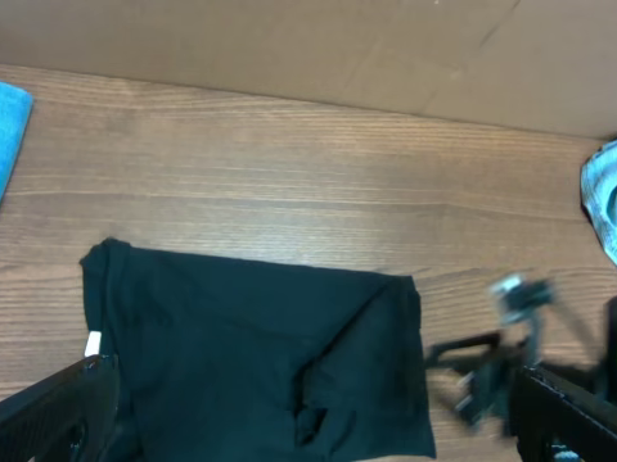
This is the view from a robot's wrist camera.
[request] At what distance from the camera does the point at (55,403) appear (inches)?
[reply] 3.0 in
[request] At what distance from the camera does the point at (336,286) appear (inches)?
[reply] 21.7 in
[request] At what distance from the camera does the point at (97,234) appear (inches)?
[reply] 19.4 in
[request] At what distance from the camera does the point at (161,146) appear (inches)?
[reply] 21.5 in
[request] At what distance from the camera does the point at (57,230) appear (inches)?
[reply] 18.9 in
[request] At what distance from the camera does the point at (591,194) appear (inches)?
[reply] 28.6 in
